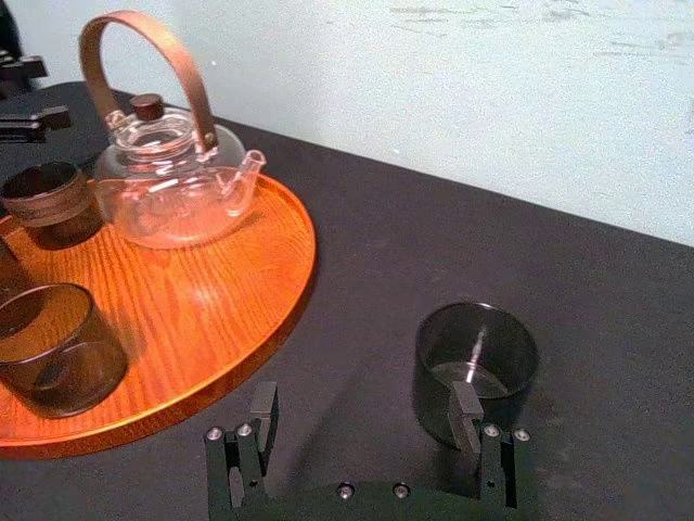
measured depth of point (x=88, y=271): 37.9 cm
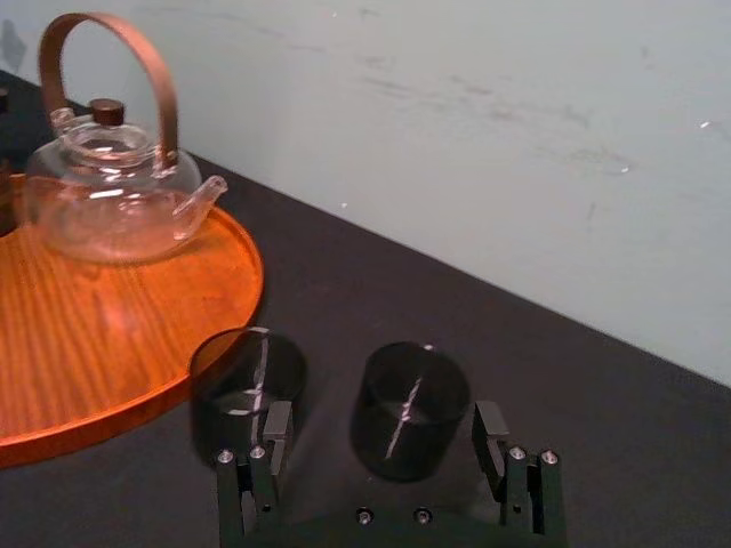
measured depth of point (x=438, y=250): 51.5 cm
